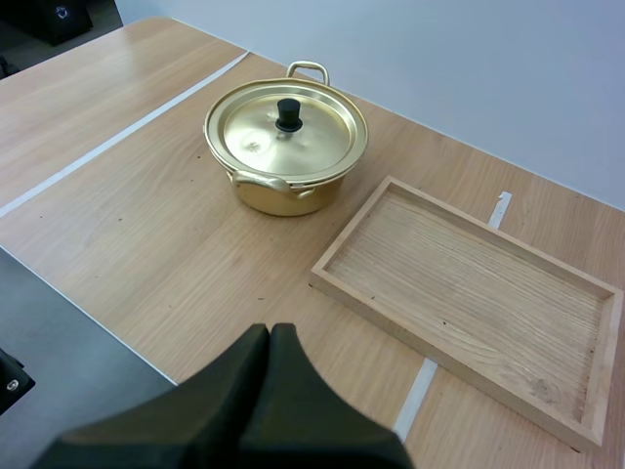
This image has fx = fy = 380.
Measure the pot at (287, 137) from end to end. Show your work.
Actual span ≈ 16.8 cm
Edges: (255, 81), (328, 203)
Span in the image = sqrt((328 - 255)^2 + (203 - 81)^2) = 142 px
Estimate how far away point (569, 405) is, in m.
0.310
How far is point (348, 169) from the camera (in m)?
0.370
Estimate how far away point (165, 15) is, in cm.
67.2
